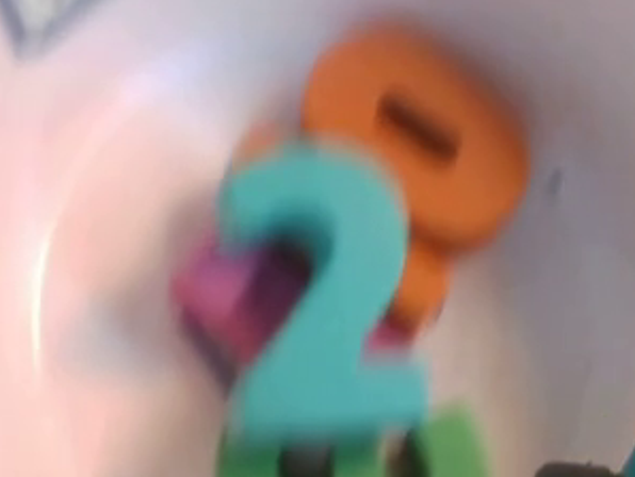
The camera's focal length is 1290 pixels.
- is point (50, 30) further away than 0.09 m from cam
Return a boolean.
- True
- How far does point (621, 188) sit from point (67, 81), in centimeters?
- 8.6 cm.
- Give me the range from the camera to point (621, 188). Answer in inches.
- 7.8 in.
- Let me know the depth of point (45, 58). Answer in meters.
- 0.193 m.
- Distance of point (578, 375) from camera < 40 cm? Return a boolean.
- True
